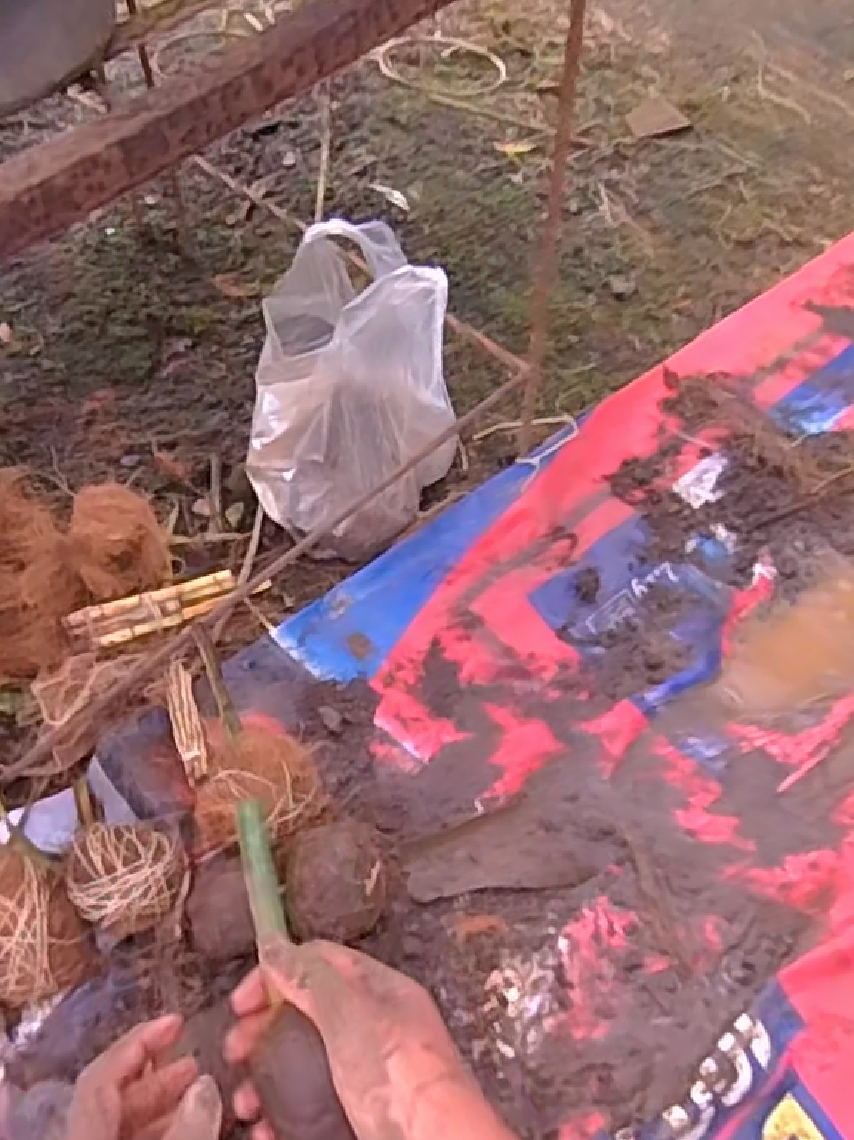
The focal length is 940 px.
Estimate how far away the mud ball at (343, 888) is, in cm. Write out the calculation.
Edges: (339, 817), (339, 942)
Actual size ≈ 8.6 cm
Size in pixels = 942 - 817 = 125 px
Depth = focal length · actual size / size in pixels = 940 · 8.6 / 125 = 64.7 cm
